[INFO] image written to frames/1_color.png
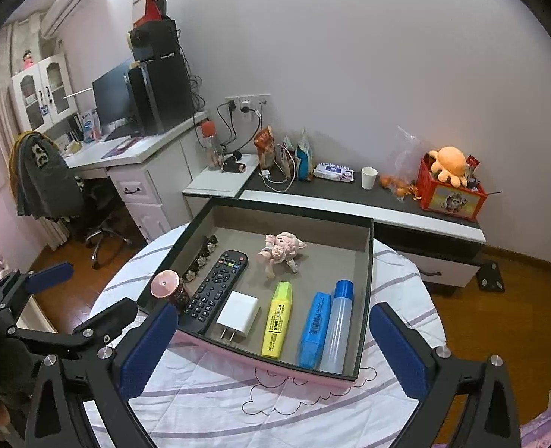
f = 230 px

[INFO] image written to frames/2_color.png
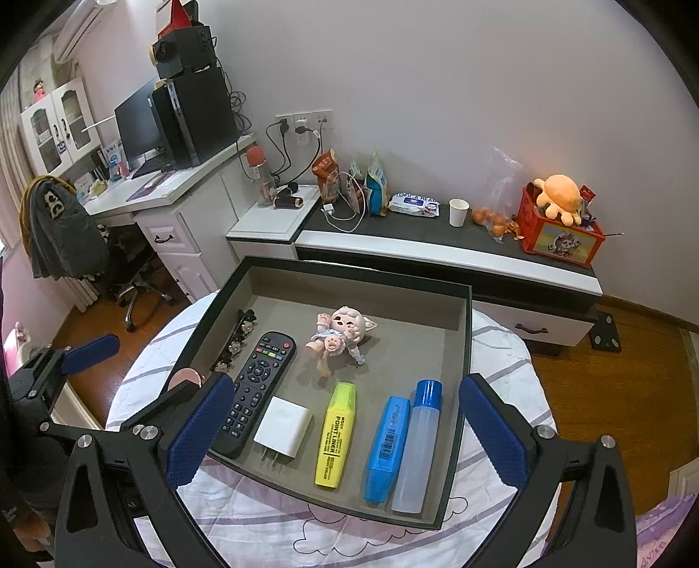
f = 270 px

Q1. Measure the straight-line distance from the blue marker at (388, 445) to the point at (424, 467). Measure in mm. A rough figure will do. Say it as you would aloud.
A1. Thirty-eight millimetres

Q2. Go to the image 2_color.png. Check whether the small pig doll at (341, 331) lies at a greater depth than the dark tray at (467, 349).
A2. Yes

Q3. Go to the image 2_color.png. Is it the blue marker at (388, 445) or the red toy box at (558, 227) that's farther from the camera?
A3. The red toy box

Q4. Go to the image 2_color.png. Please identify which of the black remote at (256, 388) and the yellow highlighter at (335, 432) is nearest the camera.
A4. The yellow highlighter

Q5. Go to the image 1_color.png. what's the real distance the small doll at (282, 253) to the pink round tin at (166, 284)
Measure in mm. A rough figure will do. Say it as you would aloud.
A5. One hundred sixty millimetres

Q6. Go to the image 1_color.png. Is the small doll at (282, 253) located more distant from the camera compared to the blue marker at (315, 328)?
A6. Yes

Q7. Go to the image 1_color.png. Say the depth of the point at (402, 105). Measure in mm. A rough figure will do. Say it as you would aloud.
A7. Eight hundred fifteen millimetres

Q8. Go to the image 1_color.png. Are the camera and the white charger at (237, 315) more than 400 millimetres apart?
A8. No

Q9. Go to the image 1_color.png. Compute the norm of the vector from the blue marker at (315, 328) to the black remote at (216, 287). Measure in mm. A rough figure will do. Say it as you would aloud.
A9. One hundred forty-seven millimetres

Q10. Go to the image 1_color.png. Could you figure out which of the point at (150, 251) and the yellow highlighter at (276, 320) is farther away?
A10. The point at (150, 251)

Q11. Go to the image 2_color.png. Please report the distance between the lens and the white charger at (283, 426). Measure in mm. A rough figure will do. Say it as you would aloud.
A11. Two hundred twenty-one millimetres

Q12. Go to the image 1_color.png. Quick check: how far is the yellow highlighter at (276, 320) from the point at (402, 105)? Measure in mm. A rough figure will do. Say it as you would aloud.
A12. One thousand twenty-five millimetres

